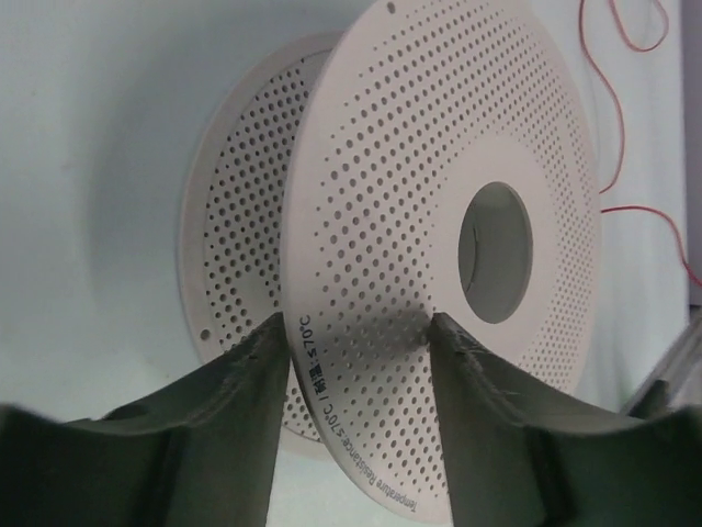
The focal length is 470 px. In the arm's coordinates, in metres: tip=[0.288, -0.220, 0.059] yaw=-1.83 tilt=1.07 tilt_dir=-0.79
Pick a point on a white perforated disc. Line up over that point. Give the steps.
White perforated disc: pixel (444, 147)
Spot straight below the gripper: (360, 324)
Error right in the image ≈ 0.025 m
Error up in the image ≈ 0.057 m
Image right, in the arm's axes = (cos(yaw), sin(yaw)) = (cos(-1.83), sin(-1.83)) = (-0.256, -0.967)
Image up, in the arm's axes = (-sin(yaw), cos(yaw)) = (0.967, -0.256)
Move = error right × image right + error up × image up = 0.025 × (-0.256, -0.967) + 0.057 × (0.967, -0.256) = (0.049, -0.039) m
New position = tip + move = (0.288, -0.220) + (0.049, -0.039) = (0.337, -0.259) m
Length of the move = √(0.049² + (-0.039)²) = 0.063 m
Lined up to begin with (within 0.02 m)? 0.063 ≥ 0.02, so no
